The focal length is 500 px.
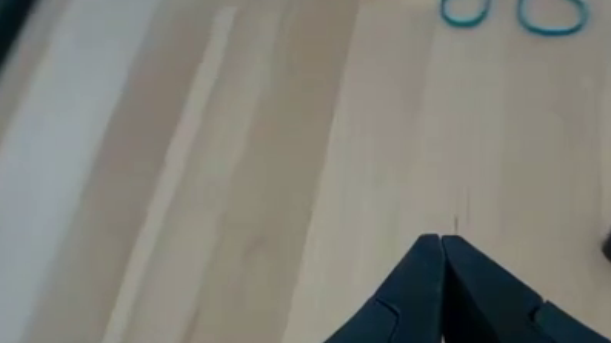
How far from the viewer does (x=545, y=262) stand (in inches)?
8.42

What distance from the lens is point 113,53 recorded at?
346mm

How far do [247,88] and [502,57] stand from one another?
148 millimetres

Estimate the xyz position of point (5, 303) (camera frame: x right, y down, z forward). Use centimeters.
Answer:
(-15.9, 7.1, 29.2)

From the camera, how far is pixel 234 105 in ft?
0.985

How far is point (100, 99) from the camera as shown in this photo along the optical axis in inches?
13.08

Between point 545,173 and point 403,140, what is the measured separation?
0.073 m

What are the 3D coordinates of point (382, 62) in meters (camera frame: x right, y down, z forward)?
(0.044, -0.062, 0.282)

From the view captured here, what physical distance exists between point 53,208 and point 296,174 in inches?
5.71

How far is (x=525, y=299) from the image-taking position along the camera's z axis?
7.1 centimetres

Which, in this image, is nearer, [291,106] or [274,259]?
[274,259]

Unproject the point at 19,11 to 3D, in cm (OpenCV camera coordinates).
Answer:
(-19.7, -11.2, 37.8)

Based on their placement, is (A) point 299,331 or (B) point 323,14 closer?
(A) point 299,331

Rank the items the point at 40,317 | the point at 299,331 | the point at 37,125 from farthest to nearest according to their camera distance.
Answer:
1. the point at 37,125
2. the point at 40,317
3. the point at 299,331

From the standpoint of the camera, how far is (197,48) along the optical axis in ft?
1.071

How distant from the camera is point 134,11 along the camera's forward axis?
356 mm

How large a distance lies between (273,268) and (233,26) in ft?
0.525

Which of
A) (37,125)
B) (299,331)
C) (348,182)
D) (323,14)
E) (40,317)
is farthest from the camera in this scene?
(37,125)

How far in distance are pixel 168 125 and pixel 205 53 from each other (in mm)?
52

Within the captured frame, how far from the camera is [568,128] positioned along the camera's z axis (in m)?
0.234

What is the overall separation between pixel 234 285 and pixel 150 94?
13.7cm

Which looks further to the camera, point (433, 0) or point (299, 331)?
point (433, 0)

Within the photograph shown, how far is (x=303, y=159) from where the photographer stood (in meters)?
0.273
